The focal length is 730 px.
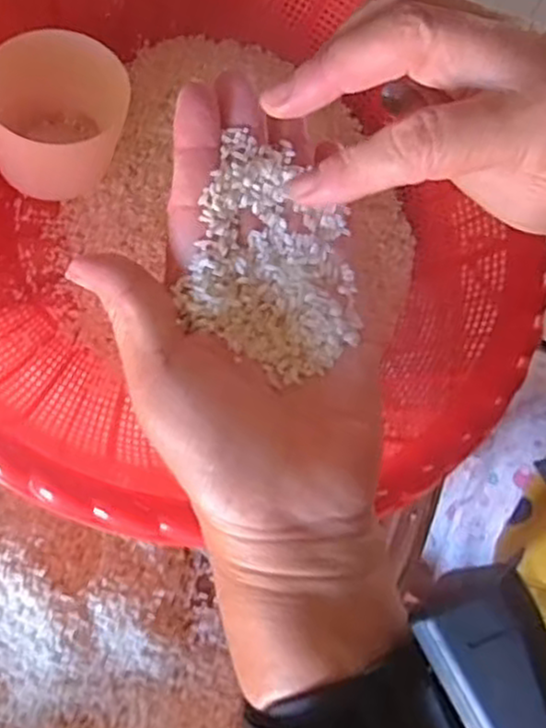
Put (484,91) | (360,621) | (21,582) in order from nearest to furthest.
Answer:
1. (484,91)
2. (360,621)
3. (21,582)

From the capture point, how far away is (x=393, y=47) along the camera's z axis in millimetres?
221

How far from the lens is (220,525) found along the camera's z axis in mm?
254

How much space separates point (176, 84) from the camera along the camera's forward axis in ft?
1.480

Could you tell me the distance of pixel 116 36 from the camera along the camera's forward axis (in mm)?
456

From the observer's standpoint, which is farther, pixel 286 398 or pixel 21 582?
pixel 21 582

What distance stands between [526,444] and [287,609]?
11.00 inches

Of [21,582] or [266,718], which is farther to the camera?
[21,582]

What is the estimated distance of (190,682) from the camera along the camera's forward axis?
432mm

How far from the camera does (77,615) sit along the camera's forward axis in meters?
0.411

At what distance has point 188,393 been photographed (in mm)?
247

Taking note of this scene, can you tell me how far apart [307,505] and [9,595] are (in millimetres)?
225

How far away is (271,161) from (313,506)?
0.397ft

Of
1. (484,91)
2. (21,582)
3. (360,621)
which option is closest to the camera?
(484,91)

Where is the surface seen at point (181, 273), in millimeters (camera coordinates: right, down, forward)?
(-34, -34, 266)

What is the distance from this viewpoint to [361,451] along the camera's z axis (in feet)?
0.860

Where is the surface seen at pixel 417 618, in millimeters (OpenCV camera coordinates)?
(42, 73, 249)

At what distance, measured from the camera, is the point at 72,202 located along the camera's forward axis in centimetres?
41.5

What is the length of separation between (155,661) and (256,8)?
0.396m

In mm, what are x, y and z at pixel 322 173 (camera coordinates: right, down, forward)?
(17, -66, 247)

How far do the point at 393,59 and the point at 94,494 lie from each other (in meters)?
0.184

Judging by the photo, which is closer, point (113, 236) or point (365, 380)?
point (365, 380)

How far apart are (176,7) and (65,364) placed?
249mm
